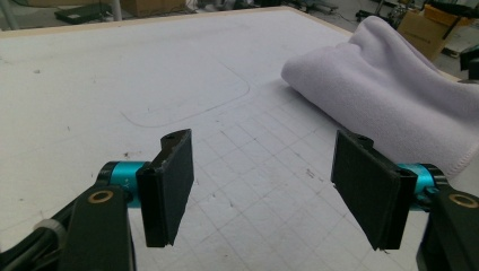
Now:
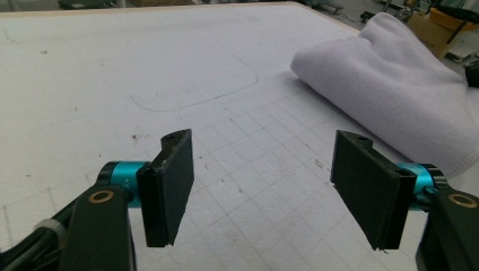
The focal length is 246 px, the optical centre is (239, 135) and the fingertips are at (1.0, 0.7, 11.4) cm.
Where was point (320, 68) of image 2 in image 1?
[309, 77]
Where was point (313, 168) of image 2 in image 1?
[304, 178]
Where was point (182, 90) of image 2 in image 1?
[174, 104]
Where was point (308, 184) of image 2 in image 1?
[300, 195]
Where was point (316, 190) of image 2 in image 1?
[307, 200]
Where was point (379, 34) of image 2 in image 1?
[368, 39]
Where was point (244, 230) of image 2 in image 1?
[235, 246]
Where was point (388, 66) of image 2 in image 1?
[376, 73]
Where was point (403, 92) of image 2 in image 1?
[389, 102]
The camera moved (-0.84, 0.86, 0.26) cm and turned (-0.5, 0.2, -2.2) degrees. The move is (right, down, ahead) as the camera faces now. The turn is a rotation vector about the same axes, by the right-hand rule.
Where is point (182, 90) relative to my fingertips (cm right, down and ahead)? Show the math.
In image 1: (174, 104)
Lens distortion: small
With the camera's turn undone = (174, 104) rotated by (0.5, -0.2, 2.2) degrees = (174, 99)
Disparity in y = 99 - 90 = 9 px, too small to triangulate
Depth ≈ 23.9 cm
Right of the camera = (x - centre x) · depth / focal length = (182 - 239) · 23.9 / 246 = -5.5 cm
Down from the camera = (y - centre y) · depth / focal length = (90 - 135) · 23.9 / 246 = -4.4 cm
Offset = (right, down, depth) - fingertips = (-5.5, -4.4, 23.9) - (1.0, 0.7, 11.4) = (-6.5, -5.1, 12.5) cm
Between the fingers? no
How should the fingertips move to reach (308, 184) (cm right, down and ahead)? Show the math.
In image 1: (300, 195)
Lens distortion: small, but the shift is too small to rely on once the turn is undone
Depth ≈ 18.3 cm
Right of the camera = (x - centre x) · depth / focal length = (308 - 239) · 18.3 / 246 = 5.1 cm
Down from the camera = (y - centre y) · depth / focal length = (184 - 135) · 18.3 / 246 = 3.6 cm
Offset = (right, down, depth) - fingertips = (5.1, 3.6, 18.3) - (1.0, 0.7, 11.4) = (4.1, 2.9, 6.9) cm
Between the fingers? no
